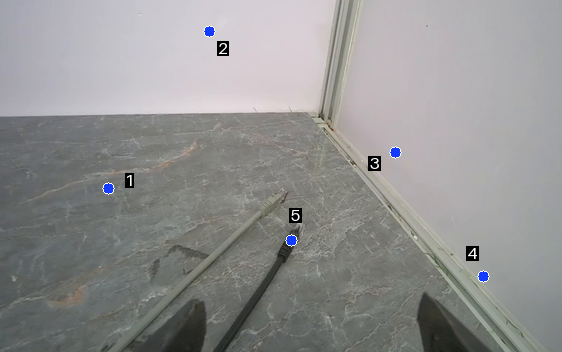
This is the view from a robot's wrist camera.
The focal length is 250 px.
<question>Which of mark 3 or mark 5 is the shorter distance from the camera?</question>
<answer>Mark 5.</answer>
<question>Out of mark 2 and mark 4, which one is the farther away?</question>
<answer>Mark 2.</answer>
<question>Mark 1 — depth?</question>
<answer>30 centimeters.</answer>
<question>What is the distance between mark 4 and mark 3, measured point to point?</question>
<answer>19 centimeters.</answer>
